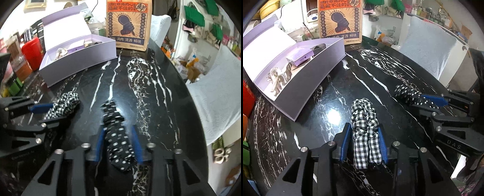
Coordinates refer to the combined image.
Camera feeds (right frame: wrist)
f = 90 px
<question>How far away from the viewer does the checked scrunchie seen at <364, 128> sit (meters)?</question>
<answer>0.103 meters</answer>
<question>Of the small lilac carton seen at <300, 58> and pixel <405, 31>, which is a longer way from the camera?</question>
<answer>Pixel <405, 31></answer>
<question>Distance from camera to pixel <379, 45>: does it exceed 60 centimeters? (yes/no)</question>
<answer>No</answer>
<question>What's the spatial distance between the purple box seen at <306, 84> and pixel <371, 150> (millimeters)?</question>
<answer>145 millimeters</answer>
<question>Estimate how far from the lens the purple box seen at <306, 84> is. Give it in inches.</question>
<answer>5.4 inches</answer>
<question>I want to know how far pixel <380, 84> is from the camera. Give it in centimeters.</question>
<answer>17.9 centimeters</answer>
